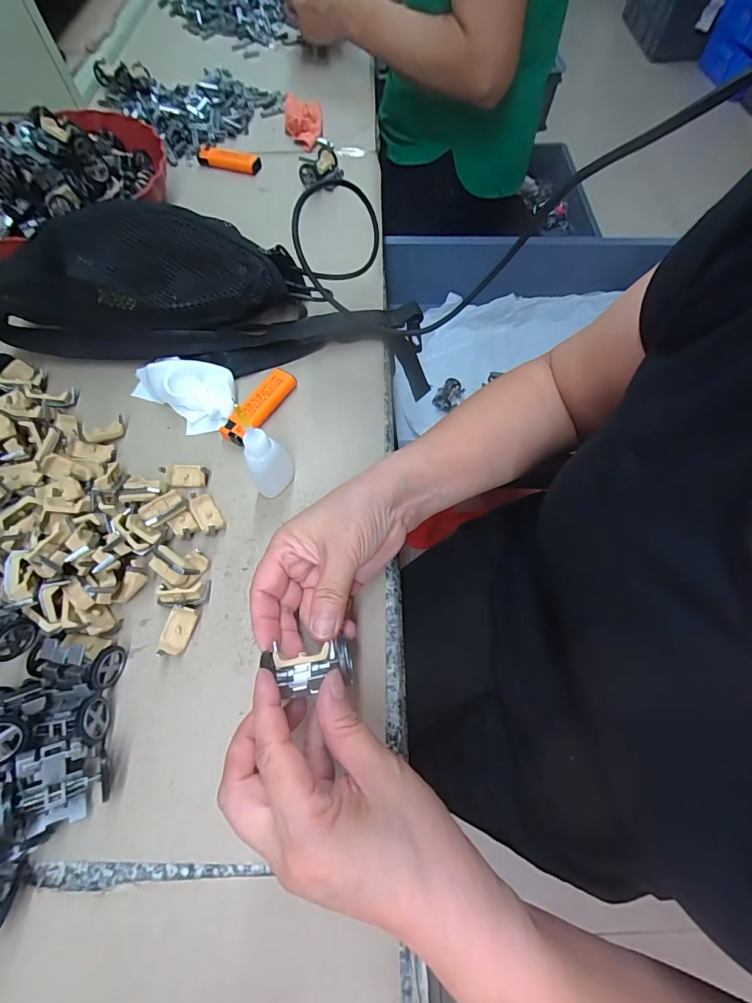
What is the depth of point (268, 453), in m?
0.29
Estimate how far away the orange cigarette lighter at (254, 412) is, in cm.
36.3
